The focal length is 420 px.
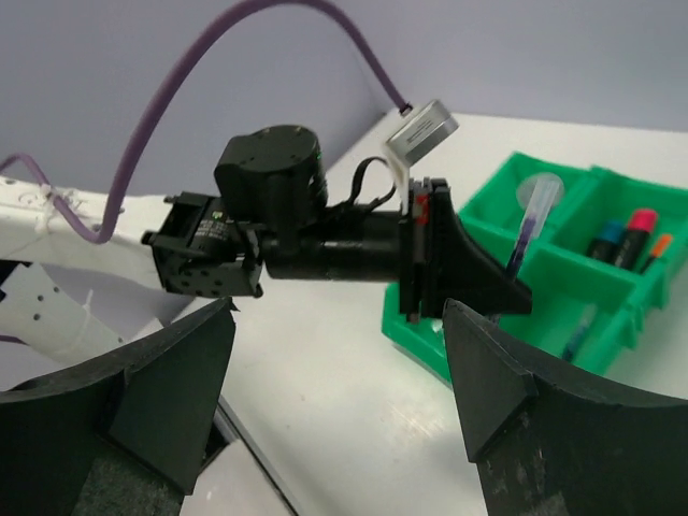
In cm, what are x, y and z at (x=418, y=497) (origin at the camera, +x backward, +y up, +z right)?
(-42.6, -24.7, 6.6)

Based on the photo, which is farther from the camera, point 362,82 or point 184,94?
point 362,82

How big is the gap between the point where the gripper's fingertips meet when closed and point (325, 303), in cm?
53.0

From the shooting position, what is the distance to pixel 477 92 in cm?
80.4

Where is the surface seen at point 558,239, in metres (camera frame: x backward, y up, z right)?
(-0.477, 0.018, 0.233)

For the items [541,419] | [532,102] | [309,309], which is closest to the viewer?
[541,419]

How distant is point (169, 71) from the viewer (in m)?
0.744

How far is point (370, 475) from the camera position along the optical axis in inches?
18.20

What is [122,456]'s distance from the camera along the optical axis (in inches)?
3.09

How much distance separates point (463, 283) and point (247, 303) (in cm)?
52.9

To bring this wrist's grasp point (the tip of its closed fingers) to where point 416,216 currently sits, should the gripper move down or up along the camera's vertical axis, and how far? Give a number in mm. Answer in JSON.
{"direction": "up", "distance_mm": 45}

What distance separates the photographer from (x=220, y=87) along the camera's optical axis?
808 mm

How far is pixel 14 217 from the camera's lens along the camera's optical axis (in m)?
0.306

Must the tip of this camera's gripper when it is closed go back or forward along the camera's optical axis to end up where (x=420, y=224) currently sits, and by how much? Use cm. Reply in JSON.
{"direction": "forward", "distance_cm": 13.6}

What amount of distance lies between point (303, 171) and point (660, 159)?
1.805 feet

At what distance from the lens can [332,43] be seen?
930 mm

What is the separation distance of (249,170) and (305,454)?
39.3 cm

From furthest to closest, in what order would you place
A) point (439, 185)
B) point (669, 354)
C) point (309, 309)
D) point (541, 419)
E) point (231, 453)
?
1. point (309, 309)
2. point (231, 453)
3. point (669, 354)
4. point (439, 185)
5. point (541, 419)

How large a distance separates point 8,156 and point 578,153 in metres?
0.874

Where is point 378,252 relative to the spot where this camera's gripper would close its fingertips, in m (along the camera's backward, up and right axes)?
(-0.152, 0.021, 0.024)

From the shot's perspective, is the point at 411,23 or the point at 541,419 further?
the point at 411,23

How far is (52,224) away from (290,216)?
7.23 inches

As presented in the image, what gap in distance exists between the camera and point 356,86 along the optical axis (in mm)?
1002

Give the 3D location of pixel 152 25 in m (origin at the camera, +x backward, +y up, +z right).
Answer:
(-0.707, 0.389, -0.341)

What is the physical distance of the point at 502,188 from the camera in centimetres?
57.8

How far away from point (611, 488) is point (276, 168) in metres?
0.231
